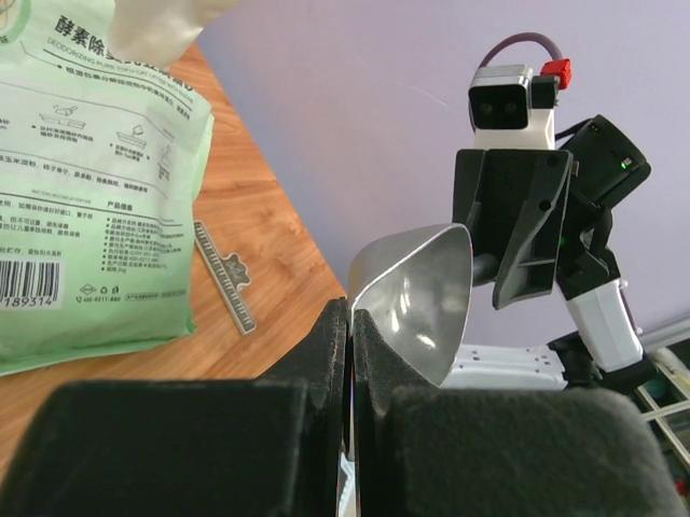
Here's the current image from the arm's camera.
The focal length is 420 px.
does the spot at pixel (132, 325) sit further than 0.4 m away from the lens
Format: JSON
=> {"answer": false}
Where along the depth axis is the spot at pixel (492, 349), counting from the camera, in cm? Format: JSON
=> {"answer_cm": 57.4}
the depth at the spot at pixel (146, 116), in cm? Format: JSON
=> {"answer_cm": 31.4}
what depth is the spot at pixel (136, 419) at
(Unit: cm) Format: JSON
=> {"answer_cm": 3.2}
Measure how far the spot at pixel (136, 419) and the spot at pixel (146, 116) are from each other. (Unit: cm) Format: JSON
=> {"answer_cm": 33.7}
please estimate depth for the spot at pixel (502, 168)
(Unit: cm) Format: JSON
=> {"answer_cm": 31.0}
